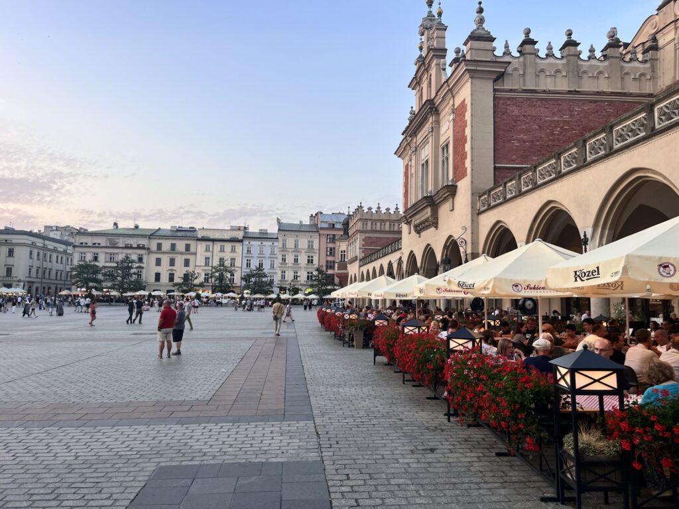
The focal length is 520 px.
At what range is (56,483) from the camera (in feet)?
16.3

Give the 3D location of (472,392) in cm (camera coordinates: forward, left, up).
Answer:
(625, -161, -167)

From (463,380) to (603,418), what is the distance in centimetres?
222

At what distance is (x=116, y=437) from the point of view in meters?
6.55

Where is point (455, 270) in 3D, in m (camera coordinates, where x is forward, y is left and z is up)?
(14.85, -3.33, -0.45)

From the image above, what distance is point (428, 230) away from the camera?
3117cm

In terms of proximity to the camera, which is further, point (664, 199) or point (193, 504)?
point (664, 199)

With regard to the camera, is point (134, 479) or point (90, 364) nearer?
point (134, 479)

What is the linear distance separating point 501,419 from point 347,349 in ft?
41.7

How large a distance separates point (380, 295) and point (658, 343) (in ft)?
41.8

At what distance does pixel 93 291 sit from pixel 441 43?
198 ft

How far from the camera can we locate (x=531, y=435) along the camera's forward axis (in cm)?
511

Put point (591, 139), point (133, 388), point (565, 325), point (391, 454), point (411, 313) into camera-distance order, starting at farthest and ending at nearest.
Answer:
point (411, 313), point (591, 139), point (565, 325), point (133, 388), point (391, 454)

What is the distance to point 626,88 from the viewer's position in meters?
24.5

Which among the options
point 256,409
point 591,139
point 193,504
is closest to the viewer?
point 193,504

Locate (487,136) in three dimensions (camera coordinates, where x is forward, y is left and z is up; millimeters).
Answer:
(23688, -6800, 5401)

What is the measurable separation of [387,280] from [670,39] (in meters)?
17.1

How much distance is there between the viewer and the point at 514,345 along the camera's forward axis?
912cm

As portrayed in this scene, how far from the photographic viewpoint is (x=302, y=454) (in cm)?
588

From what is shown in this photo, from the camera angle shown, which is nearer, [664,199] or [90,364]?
[90,364]

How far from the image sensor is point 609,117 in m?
24.4

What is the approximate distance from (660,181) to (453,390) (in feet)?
32.8

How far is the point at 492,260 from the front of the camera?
11.6m
